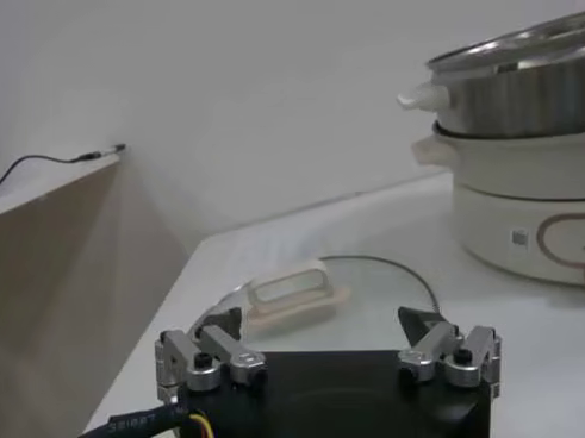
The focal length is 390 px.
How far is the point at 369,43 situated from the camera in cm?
69.4

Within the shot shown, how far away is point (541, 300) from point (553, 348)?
0.203ft

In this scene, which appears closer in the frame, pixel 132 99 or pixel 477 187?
pixel 477 187

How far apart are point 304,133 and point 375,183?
6.74 inches

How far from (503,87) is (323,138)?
1.481 ft

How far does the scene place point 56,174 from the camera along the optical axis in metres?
0.627

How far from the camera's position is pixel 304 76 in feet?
2.360

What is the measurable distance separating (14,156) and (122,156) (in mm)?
226

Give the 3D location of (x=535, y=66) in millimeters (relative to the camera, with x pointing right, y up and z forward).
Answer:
(184, 116, 294)

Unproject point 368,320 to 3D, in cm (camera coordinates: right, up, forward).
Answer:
(7.7, -10.3, 39.4)

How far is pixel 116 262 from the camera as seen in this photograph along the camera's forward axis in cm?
86.4

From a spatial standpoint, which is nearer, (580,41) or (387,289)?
(580,41)

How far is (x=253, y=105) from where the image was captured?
29.18 inches

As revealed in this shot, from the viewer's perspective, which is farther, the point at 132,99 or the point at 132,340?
the point at 132,340

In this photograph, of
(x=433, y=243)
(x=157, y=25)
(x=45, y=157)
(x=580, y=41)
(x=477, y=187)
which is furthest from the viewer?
(x=45, y=157)

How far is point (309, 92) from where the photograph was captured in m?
0.728

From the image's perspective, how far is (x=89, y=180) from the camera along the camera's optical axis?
0.803m

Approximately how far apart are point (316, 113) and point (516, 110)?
456mm

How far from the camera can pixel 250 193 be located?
79.8 cm

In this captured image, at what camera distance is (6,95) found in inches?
29.99

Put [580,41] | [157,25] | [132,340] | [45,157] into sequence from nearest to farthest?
[580,41] → [157,25] → [45,157] → [132,340]

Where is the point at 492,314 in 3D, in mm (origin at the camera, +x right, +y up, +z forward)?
(181, -86, 350)

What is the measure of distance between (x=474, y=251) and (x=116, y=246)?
0.720 m
